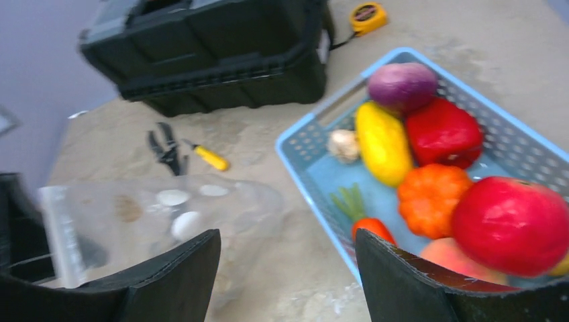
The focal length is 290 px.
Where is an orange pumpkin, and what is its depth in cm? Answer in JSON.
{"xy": [431, 189], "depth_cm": 29.6}
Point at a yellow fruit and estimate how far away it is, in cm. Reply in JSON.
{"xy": [380, 130], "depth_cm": 35.5}
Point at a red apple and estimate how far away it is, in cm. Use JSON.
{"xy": [510, 216], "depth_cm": 21.0}
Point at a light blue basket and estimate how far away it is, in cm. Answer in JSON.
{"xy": [520, 155], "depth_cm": 28.9}
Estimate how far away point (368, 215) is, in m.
0.375
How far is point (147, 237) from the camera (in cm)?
24.2
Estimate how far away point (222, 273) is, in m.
0.430
